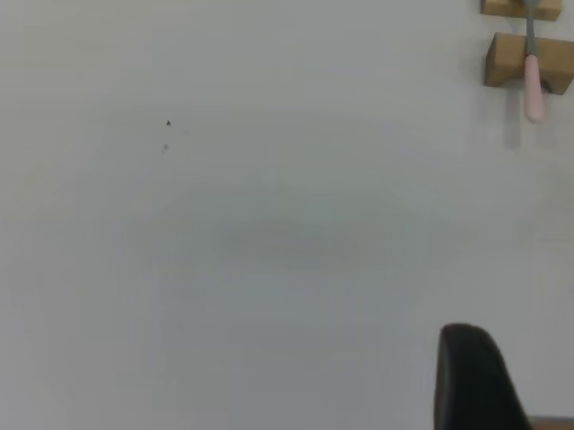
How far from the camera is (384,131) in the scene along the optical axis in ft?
1.840

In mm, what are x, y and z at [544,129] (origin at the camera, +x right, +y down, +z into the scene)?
(199, -66, 560)

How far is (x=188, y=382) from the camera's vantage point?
47.7 cm

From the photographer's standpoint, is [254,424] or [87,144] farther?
[87,144]

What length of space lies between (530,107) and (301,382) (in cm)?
26.0

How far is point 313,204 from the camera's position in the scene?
53.4 centimetres

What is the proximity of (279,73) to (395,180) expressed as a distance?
0.434ft

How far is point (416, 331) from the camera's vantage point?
0.490 metres

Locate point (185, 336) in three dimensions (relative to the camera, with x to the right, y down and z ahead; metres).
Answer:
(-0.068, 0.081, 0.491)

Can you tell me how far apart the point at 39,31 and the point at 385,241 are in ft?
1.090

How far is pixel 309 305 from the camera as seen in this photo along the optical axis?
499 mm

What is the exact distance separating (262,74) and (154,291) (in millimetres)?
198

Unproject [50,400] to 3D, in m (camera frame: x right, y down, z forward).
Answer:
(-0.150, 0.118, 0.474)

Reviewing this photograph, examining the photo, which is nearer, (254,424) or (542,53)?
(254,424)

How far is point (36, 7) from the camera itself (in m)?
0.619

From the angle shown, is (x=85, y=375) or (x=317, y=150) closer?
(x=85, y=375)

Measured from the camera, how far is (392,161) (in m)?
0.549

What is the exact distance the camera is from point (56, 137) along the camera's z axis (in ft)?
1.844

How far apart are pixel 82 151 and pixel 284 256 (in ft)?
0.573

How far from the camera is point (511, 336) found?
487 millimetres

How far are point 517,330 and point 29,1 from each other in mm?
470
